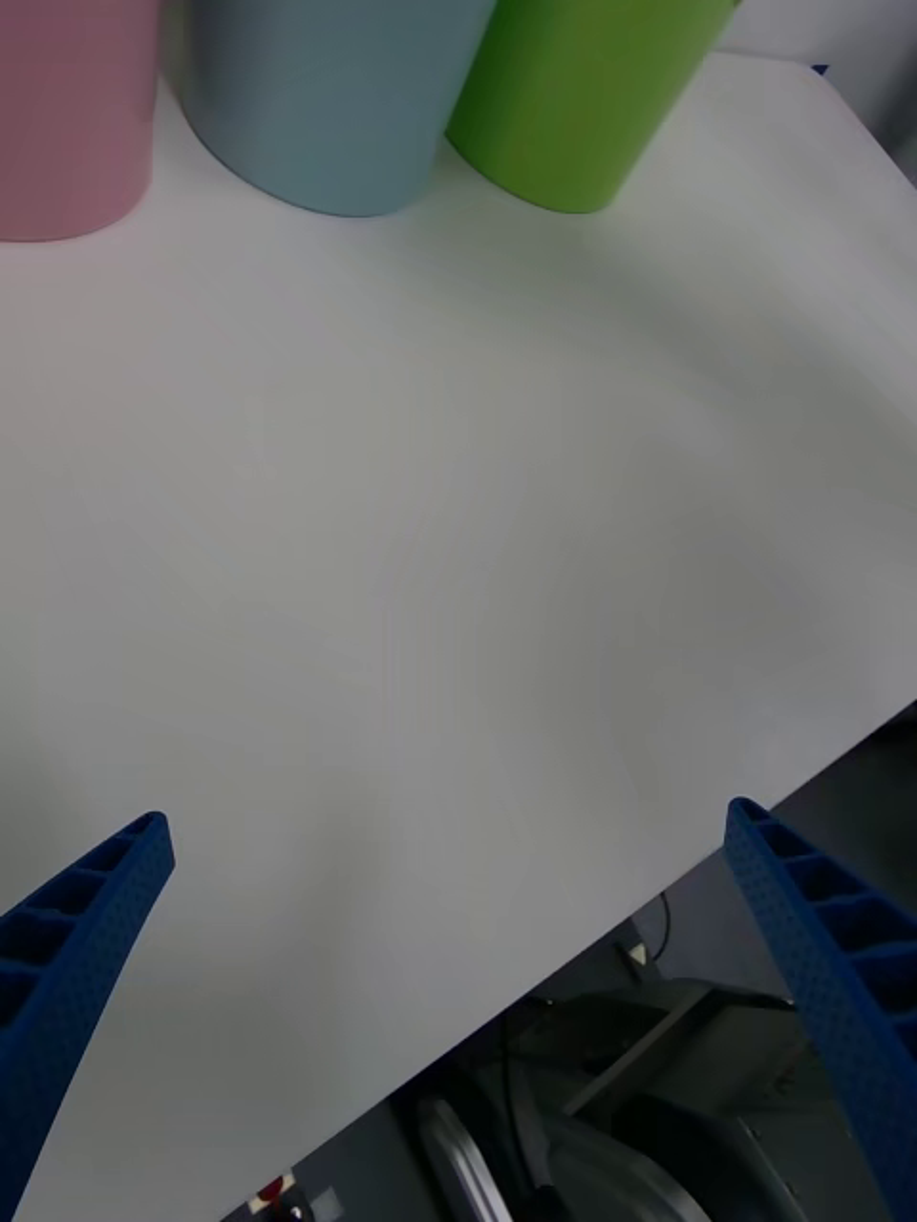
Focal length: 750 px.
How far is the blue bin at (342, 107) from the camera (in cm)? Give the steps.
Actual span ≈ 14.6 cm
Opposite edges: (186, 107), (451, 107)
Span in pixels = 451 - 186 = 265 px
Distance = focal length × actual span / span in pixels = 750 × 14.6 / 265 = 41.3 cm
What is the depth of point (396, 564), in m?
0.351
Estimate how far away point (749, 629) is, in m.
0.423
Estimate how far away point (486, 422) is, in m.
0.411
